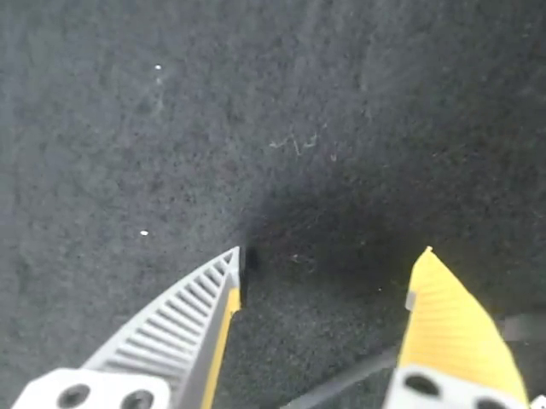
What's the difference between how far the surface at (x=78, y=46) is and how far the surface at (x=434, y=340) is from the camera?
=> The surface at (x=78, y=46) is 0.9 inches farther back.
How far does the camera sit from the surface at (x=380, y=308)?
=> Maybe 5.1 inches.
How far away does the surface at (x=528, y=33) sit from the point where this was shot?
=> Roughly 4.1 inches from the viewpoint.
